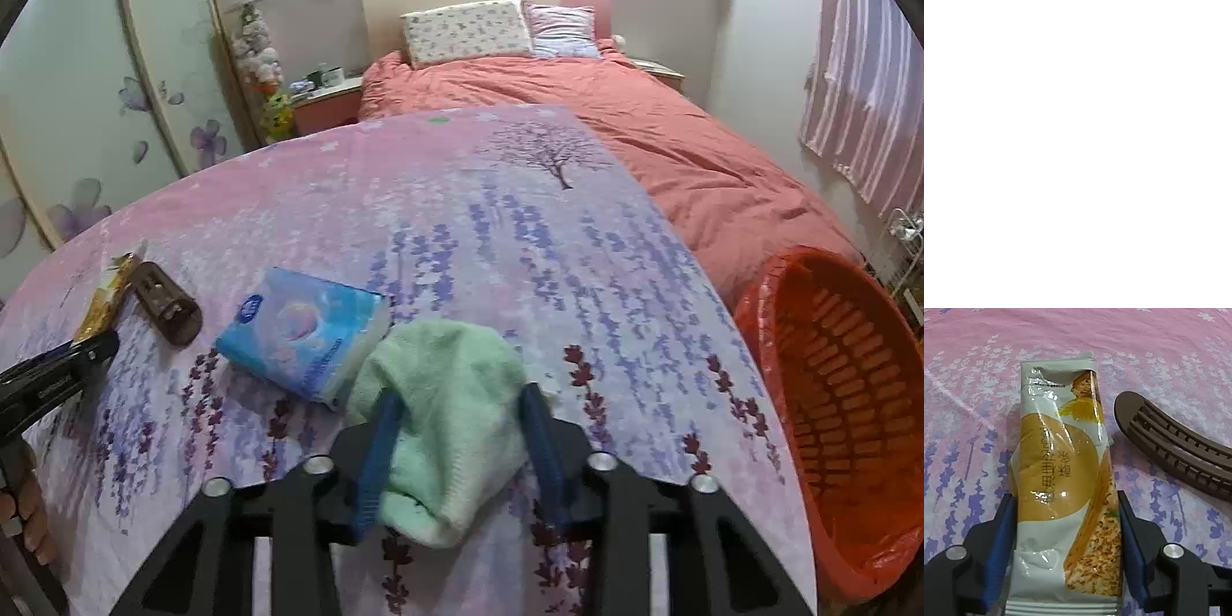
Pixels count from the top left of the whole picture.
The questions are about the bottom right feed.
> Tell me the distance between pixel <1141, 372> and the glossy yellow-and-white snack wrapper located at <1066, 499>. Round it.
Measured point to point, pixel <1141, 372> and the glossy yellow-and-white snack wrapper located at <1066, 499> are 13 centimeters apart.
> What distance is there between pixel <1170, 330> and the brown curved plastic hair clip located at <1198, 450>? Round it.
Taking depth into account, pixel <1170, 330> and the brown curved plastic hair clip located at <1198, 450> are 16 centimeters apart.
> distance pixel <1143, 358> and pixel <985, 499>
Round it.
The 3D distance between pixel <1143, 358> and pixel <985, 499> comes to 16 centimeters.
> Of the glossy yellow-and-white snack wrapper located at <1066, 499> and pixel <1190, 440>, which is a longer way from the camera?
For the glossy yellow-and-white snack wrapper located at <1066, 499> versus pixel <1190, 440>, the deeper object is pixel <1190, 440>.
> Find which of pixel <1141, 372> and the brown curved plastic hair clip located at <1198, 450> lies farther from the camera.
When pixel <1141, 372> and the brown curved plastic hair clip located at <1198, 450> are compared by camera distance, the farther is pixel <1141, 372>.
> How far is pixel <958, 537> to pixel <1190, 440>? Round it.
The distance from pixel <958, 537> to pixel <1190, 440> is 13 centimeters.
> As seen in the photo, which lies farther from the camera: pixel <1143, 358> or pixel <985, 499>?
Of the pair pixel <1143, 358> and pixel <985, 499>, the one farther out is pixel <1143, 358>.
